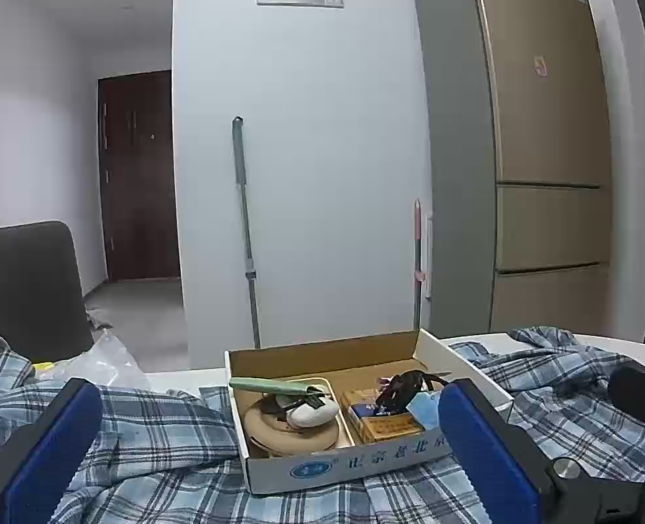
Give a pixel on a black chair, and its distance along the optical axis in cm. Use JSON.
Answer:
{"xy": [18, 286], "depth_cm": 78.5}

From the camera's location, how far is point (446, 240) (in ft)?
4.602

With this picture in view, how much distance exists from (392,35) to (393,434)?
1.470 metres

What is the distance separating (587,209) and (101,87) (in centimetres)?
412.4

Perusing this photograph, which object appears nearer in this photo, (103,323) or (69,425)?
(69,425)

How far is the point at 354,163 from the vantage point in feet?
4.697

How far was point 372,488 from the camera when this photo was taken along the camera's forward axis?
0.274m

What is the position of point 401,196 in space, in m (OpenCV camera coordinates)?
(0.298, -0.240, 1.485)

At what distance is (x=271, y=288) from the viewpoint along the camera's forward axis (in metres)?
1.452

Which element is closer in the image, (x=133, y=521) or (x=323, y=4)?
(x=133, y=521)

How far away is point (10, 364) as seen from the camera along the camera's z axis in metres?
0.344

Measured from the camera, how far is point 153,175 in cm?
361.9

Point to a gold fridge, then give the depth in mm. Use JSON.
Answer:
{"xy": [537, 134], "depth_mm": 1013}

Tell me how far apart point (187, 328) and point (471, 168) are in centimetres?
112.5

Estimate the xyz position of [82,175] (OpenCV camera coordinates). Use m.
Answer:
(-2.135, -0.797, 3.138)

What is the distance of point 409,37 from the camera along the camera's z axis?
54.20 inches

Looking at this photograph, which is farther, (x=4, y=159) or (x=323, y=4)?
(x=4, y=159)

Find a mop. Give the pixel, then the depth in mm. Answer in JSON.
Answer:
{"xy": [246, 227], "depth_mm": 1379}

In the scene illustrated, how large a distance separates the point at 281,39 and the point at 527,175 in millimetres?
949

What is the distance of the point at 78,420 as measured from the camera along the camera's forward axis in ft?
0.287
